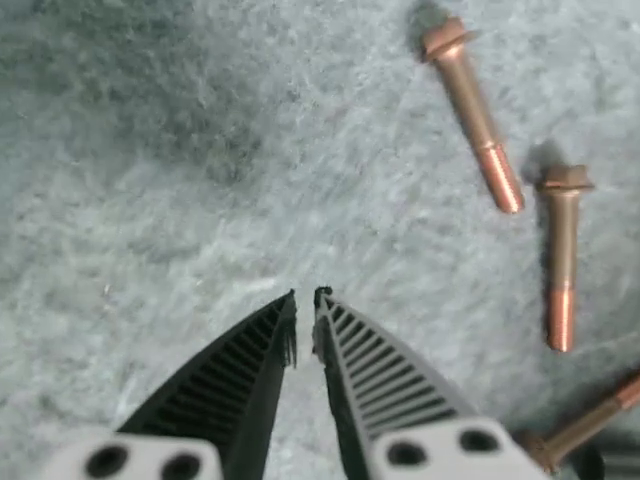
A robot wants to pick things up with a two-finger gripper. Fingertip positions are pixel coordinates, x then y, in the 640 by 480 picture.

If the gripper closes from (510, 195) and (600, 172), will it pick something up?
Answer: Yes

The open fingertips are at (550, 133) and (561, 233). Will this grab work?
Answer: No

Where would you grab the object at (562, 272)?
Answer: [[520, 267], [593, 253]]

